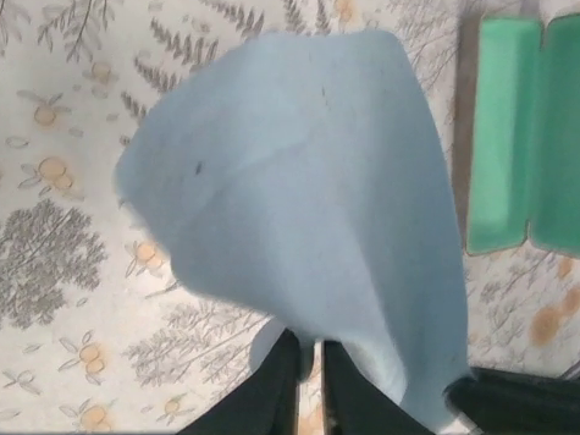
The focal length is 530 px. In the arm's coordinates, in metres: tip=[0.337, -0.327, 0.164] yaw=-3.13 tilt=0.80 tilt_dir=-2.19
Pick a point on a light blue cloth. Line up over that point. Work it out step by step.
Light blue cloth: at (282, 176)
Spot straight below the gripper: (161, 243)
Error right in the picture ~ -0.004 m
Error up in the picture ~ 0.044 m
Picture right, in the arm's axes = (cos(yaw), sin(yaw)) = (cos(-3.13), sin(-3.13)) = (-1.000, -0.012)
Picture up, in the arm's axes = (-sin(yaw), cos(yaw)) = (0.012, -1.000)
Move = error right * picture right + error up * picture up = -0.004 * (-1.000, -0.012) + 0.044 * (0.012, -1.000) = (0.005, -0.044) m
Goal = tip + move = (0.337, -0.327) + (0.005, -0.044) = (0.342, -0.371) m
Length of the move = sqrt(0.005**2 + (-0.044)**2) = 0.044 m
Lined up before the move (within 0.02 m)? 0.044 >= 0.02, so no
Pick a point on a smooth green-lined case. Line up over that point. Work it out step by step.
Smooth green-lined case: at (558, 78)
Spot straight below the gripper: (161, 243)
Error right in the picture ~ 0.265 m
Error up in the picture ~ 0.094 m
Picture right, in the arm's axes = (cos(yaw), sin(yaw)) = (cos(-3.13), sin(-3.13)) = (-1.000, -0.012)
Picture up, in the arm's axes = (-sin(yaw), cos(yaw)) = (0.012, -1.000)
Move = error right * picture right + error up * picture up = 0.265 * (-1.000, -0.012) + 0.094 * (0.012, -1.000) = (-0.264, -0.097) m
Goal = tip + move = (0.337, -0.327) + (-0.264, -0.097) = (0.073, -0.424) m
Length of the move = sqrt((-0.264)**2 + (-0.097)**2) = 0.281 m
Lined up before the move (within 0.02 m)? 0.281 >= 0.02, so no
